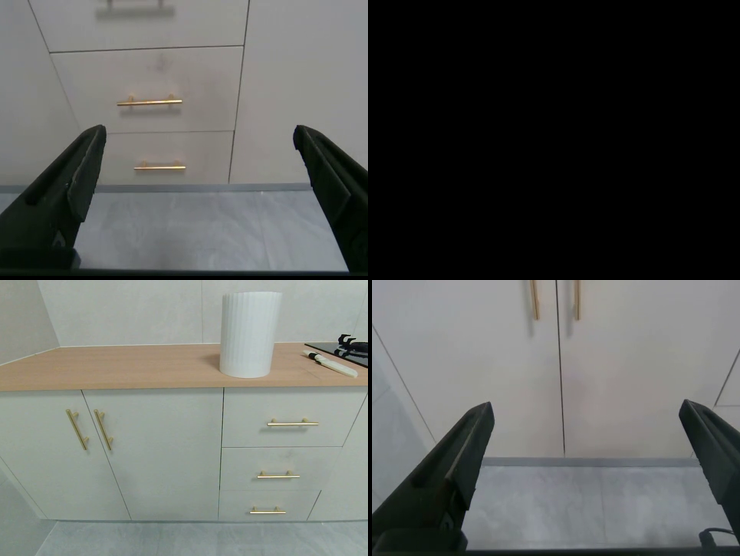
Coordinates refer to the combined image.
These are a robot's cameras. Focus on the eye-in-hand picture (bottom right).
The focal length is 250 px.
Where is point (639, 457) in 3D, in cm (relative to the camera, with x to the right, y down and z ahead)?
(28.8, 13.2, 82.7)

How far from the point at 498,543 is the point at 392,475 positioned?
36.4cm

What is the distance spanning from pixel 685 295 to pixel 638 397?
266 millimetres

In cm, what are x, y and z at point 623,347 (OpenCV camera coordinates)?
(15.9, -16.3, 56.2)

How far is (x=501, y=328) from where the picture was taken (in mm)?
549

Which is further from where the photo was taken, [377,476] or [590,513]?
[590,513]

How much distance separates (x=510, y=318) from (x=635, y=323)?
0.27 m

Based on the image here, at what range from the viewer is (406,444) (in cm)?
74.8

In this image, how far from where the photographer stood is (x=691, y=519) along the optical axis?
77.7cm

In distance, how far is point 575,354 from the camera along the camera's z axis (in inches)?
22.92

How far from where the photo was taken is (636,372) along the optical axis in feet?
1.98

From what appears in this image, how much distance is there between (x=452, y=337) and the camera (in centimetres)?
56.9

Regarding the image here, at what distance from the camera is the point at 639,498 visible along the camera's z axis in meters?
0.84

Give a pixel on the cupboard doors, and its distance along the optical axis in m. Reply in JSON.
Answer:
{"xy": [555, 364], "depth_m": 0.604}

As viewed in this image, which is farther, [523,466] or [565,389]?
[523,466]

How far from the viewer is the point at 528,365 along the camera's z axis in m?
0.61

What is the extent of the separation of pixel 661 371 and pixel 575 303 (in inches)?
10.73

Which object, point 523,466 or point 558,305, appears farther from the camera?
point 523,466
